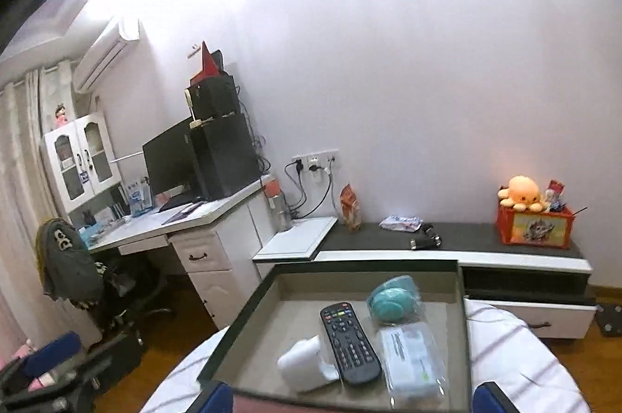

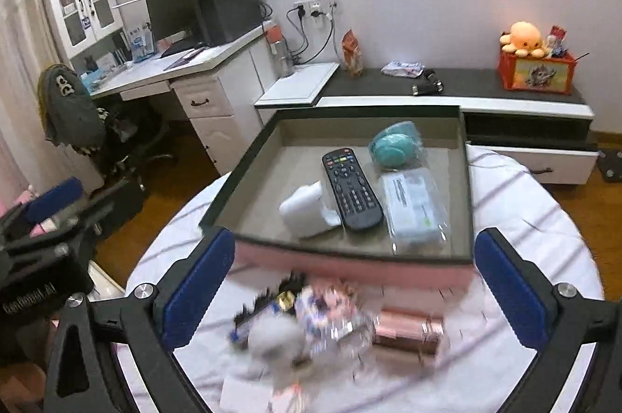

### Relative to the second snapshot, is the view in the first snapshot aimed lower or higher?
higher

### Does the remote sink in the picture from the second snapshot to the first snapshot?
yes

